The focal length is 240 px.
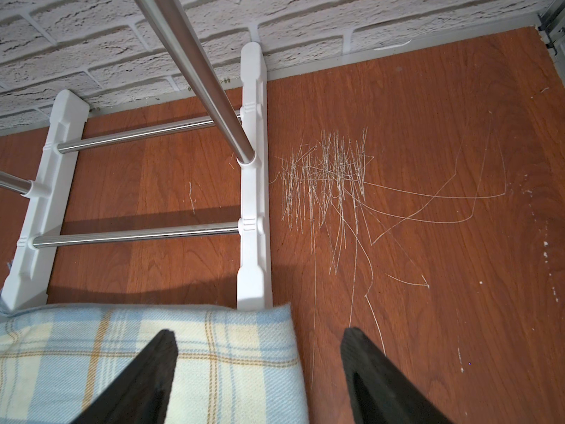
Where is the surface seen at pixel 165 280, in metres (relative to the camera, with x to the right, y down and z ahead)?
(-0.172, 0.093, 0.335)

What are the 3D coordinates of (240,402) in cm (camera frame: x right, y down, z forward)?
(-4.8, 19.8, 26.5)

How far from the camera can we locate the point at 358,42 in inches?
15.18

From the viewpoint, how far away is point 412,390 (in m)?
0.068

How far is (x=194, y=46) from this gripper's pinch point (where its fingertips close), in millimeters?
174

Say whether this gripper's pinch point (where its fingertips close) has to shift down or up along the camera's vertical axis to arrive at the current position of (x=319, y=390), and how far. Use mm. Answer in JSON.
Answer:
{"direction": "down", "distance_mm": 136}

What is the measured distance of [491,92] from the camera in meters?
0.334

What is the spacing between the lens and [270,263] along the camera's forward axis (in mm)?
306

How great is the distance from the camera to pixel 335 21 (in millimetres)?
351

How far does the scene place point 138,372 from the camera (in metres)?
0.069

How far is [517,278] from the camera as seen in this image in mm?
274

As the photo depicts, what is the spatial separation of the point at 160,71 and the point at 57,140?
0.224 meters

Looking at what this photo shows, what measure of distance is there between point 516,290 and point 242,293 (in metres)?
0.288

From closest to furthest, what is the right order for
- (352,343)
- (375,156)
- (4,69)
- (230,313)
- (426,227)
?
(352,343) < (230,313) < (426,227) < (375,156) < (4,69)

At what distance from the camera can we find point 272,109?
1.248ft

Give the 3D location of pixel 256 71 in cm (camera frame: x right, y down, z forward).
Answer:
(-4.1, -19.6, 35.0)

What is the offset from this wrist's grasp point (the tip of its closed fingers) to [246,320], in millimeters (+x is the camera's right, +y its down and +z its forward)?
(-32, 59, 159)

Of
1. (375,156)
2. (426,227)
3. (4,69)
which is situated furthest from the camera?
(4,69)

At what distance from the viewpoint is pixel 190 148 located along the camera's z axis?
1.272ft

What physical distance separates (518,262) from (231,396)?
34.0 centimetres

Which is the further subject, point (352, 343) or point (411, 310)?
point (411, 310)

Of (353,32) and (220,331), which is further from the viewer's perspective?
(353,32)

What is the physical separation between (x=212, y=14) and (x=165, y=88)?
0.170 m

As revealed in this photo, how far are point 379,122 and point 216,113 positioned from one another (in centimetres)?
24.1

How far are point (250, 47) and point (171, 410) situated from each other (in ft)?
1.558

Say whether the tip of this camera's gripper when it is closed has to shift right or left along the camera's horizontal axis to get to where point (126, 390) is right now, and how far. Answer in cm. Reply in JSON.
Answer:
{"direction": "left", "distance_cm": 3.4}

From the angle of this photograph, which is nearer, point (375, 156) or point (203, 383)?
point (203, 383)
